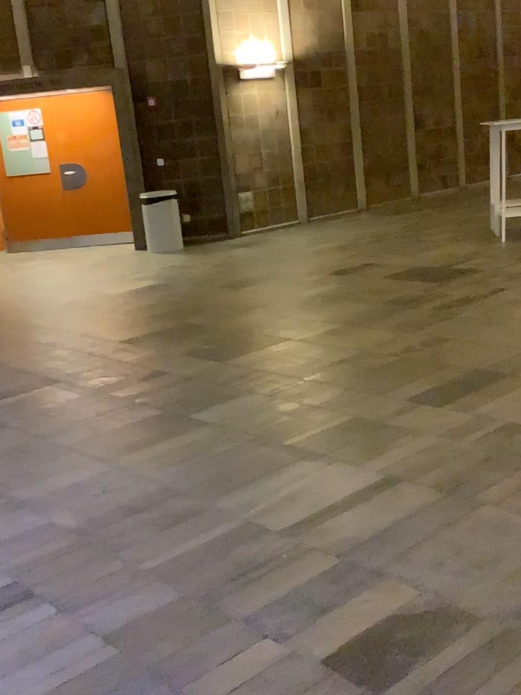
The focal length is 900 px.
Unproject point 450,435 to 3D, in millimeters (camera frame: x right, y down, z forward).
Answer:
(833, 385, 3934)

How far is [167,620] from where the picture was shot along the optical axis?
8.89 feet

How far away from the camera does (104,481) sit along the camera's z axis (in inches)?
151

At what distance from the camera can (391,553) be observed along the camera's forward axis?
117 inches

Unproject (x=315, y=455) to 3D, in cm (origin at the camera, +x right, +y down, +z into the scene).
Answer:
(24, 47, 389)

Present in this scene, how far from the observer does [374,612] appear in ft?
8.64

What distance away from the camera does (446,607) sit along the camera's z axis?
2607 millimetres

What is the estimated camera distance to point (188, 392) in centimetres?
495

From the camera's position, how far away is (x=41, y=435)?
4.50 meters

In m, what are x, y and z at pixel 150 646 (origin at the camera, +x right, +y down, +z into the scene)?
(-0.31, 0.84, 2.59)

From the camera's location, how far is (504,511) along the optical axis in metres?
3.16

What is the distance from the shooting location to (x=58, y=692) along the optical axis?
7.93 feet

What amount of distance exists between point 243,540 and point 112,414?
1730 millimetres
